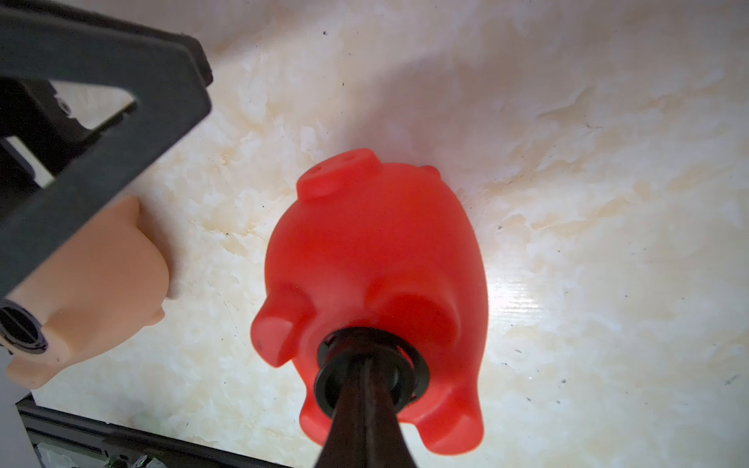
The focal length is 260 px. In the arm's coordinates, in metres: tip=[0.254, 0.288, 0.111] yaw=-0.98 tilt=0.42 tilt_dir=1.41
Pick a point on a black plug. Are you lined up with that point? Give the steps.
Black plug: pixel (417, 373)
Going straight down, the gripper lands at: (409, 275)
Offset right in the picture ≈ 0.017 m
Offset up in the picture ≈ 0.003 m
Picture right, in the arm's axes = (cos(yaw), sin(yaw)) = (cos(-0.98), sin(-0.98)) = (0.557, -0.830)
Picture up, in the arm's axes = (-sin(yaw), cos(yaw)) = (0.830, 0.557)
Move = offset right * picture right + offset up * picture up = 0.017 * (0.557, -0.830) + 0.003 * (0.830, 0.557) = (0.012, -0.012) m
New position = tip + move = (0.254, 0.288) + (0.012, -0.012) = (0.266, 0.276) m
Distance to move = sqrt(0.012^2 + (-0.012)^2) = 0.017 m
Lined up (within 0.02 m)? 0.017 < 0.02, so yes
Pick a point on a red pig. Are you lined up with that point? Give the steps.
Red pig: pixel (377, 251)
Going straight down, the gripper lands at: (409, 275)
Offset right in the picture ≈ 0.002 m
Offset up in the picture ≈ 0.043 m
Picture right, in the arm's axes = (cos(yaw), sin(yaw)) = (cos(-0.98), sin(-0.98)) = (0.557, -0.830)
Picture up, in the arm's axes = (-sin(yaw), cos(yaw)) = (0.830, 0.557)
Move = offset right * picture right + offset up * picture up = 0.002 * (0.557, -0.830) + 0.043 * (0.830, 0.557) = (0.037, 0.022) m
New position = tip + move = (0.254, 0.288) + (0.037, 0.022) = (0.291, 0.310) m
Distance to move = sqrt(0.037^2 + 0.022^2) = 0.043 m
Lined up (within 0.02 m)? 0.043 >= 0.02, so no
